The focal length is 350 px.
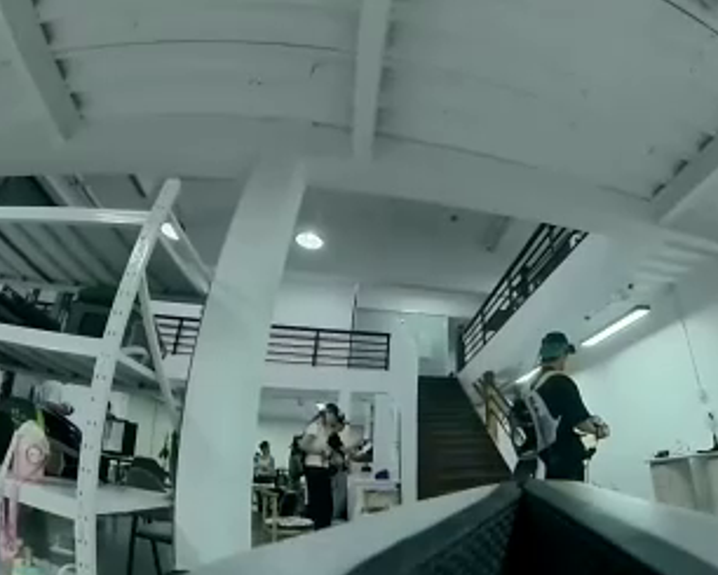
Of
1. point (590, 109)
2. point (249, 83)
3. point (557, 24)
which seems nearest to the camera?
point (557, 24)

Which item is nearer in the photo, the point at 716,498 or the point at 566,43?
the point at 566,43

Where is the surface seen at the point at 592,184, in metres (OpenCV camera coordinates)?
(1.456, -0.727, 1.929)

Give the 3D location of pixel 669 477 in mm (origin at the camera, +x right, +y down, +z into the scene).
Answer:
(2660, 1786, 2082)

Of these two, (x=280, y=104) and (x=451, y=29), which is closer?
(x=451, y=29)

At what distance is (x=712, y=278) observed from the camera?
7.108 ft

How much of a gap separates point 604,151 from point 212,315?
2.215 meters

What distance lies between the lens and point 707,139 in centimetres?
134.9

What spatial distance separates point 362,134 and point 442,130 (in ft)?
1.451

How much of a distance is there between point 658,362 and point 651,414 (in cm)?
59.5

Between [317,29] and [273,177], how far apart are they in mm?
721

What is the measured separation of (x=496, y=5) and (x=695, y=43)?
981 millimetres

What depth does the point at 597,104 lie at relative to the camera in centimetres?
147.0

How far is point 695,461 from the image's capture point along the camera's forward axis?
6.109ft

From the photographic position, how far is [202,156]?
1990 mm

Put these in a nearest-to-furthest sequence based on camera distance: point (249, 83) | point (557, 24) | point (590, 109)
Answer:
point (557, 24), point (590, 109), point (249, 83)

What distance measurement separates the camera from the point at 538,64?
140.8 centimetres

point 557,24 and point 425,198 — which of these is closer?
point 557,24

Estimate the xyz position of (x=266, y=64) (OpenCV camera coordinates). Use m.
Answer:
(-0.524, -1.087, 1.740)

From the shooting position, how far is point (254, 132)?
6.658 feet

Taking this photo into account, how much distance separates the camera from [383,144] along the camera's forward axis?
6.550 feet

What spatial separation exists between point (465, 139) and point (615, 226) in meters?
1.171

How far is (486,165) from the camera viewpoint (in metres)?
1.970
